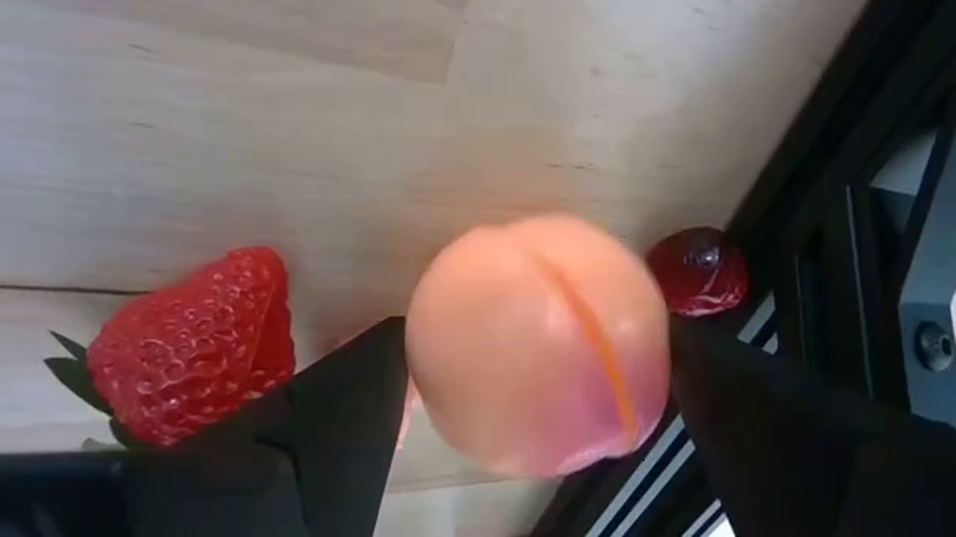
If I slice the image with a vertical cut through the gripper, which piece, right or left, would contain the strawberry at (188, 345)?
left
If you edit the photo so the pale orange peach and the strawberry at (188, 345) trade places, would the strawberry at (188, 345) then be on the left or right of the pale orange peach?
right
